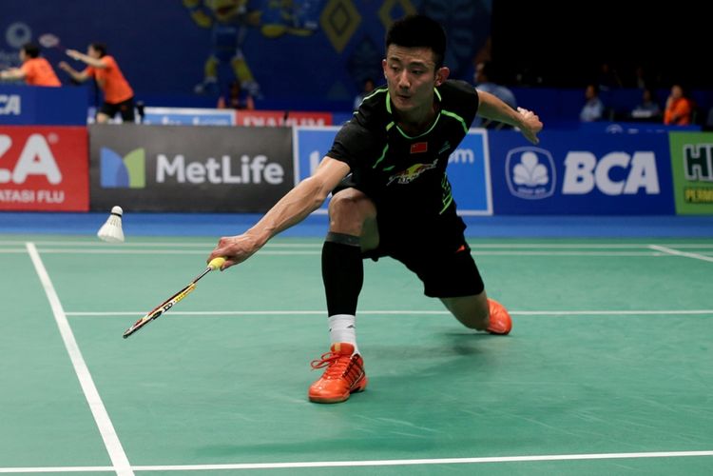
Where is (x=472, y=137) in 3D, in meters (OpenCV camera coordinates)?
(1.12, -0.97, 10.41)

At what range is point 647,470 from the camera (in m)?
3.12

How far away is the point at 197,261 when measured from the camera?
7.49 meters

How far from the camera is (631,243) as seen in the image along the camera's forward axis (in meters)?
9.09

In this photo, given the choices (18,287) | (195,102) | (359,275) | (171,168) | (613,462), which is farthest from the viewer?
(195,102)

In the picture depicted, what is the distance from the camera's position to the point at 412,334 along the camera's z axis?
516cm

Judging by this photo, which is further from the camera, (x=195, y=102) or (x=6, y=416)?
(x=195, y=102)

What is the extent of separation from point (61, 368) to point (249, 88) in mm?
16796

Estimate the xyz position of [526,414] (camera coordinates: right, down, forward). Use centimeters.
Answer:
(59, 61, 372)

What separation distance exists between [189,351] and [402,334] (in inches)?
42.2

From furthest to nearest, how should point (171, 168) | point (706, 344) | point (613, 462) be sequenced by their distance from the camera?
1. point (171, 168)
2. point (706, 344)
3. point (613, 462)

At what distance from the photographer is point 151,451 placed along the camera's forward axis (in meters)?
3.21

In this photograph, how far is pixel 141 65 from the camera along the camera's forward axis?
20.4 meters

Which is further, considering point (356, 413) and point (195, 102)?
point (195, 102)

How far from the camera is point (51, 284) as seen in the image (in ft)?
20.8

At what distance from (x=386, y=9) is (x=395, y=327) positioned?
54.3ft

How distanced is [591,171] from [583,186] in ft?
0.54

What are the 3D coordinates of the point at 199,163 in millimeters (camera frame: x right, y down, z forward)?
(-1483, -703, 10102)

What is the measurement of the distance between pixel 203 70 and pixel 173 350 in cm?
1644

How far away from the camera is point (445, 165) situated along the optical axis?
4.44 metres

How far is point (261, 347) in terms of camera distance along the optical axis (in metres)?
4.77

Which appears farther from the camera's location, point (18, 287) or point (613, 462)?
point (18, 287)

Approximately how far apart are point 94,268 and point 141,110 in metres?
8.34
